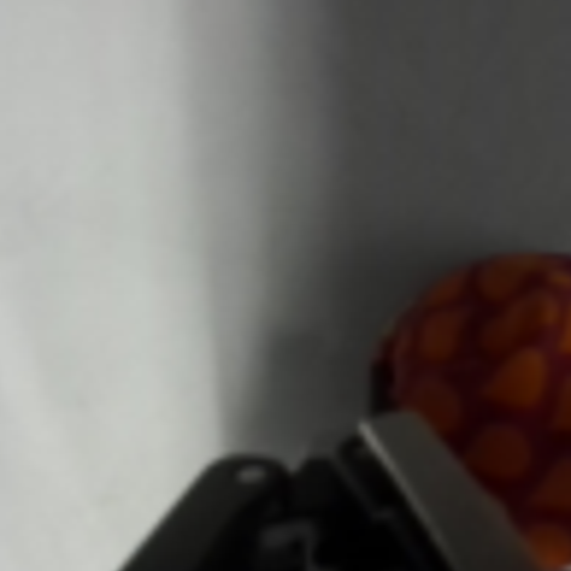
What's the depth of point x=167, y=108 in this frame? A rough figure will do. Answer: 166 mm
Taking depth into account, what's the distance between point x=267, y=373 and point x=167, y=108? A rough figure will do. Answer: 65 mm
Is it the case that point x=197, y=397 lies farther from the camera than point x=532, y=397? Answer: yes
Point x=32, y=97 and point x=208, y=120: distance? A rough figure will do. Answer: 40 mm
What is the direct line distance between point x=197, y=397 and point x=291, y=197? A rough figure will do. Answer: 53 mm
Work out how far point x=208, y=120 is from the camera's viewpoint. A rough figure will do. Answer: 165 mm
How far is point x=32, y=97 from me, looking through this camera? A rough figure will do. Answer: 170 mm
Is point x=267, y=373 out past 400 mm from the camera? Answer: no
